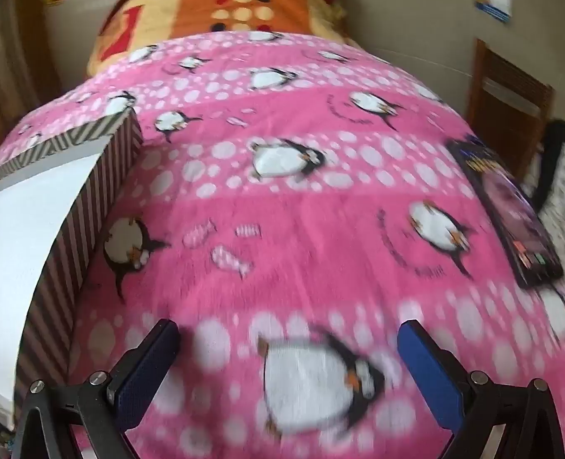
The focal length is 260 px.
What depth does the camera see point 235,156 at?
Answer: 19.0 cm.
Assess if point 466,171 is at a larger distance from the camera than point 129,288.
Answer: Yes.
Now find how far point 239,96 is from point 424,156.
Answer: 19.4 cm.
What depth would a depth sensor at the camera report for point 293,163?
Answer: 18.4 cm.
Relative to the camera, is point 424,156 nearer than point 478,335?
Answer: No.
